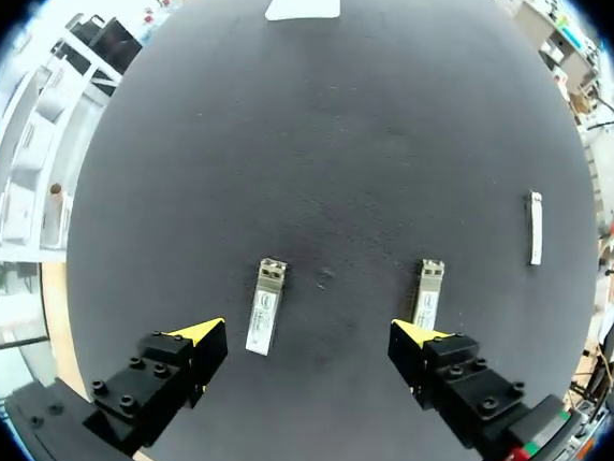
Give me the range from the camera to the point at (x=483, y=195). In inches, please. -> ~4.5 inches
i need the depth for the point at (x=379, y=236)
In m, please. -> ~0.119 metres
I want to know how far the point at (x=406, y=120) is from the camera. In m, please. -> ~0.128 metres
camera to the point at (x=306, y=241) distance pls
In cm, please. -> ~12.3 centimetres
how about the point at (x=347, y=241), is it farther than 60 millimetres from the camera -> yes
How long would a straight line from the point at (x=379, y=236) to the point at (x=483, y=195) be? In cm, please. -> ~8.2 centimetres
